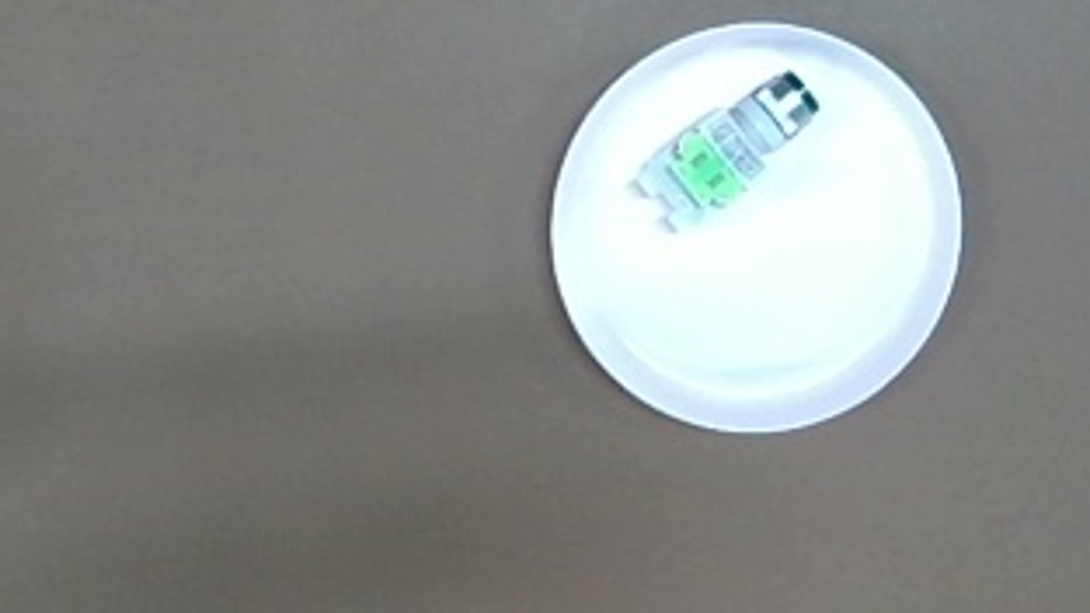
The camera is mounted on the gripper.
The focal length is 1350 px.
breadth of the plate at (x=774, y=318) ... 19 cm
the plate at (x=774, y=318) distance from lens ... 63 cm
